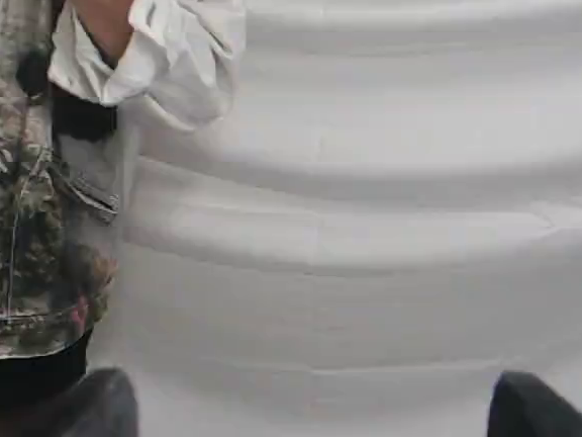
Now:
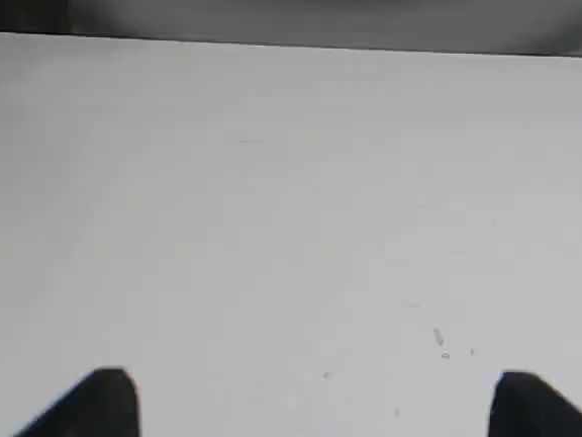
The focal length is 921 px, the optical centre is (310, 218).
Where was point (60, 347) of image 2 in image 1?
out of view
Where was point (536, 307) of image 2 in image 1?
out of view
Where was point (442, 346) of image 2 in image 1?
out of view
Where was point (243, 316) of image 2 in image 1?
out of view
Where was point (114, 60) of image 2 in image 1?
out of view
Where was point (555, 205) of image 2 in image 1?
out of view
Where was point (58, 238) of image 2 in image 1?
out of view
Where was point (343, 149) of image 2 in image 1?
out of view
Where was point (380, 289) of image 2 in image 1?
out of view
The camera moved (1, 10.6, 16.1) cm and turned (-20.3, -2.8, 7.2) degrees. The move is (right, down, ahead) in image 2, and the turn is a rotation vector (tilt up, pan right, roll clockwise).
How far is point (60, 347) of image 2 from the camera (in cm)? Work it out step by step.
Same point in image 1: out of view, so can't triangulate
Depth ≈ 36.9 cm
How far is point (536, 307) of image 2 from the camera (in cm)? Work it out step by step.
Same point in image 1: out of view, so can't triangulate
Depth ≈ 39.1 cm
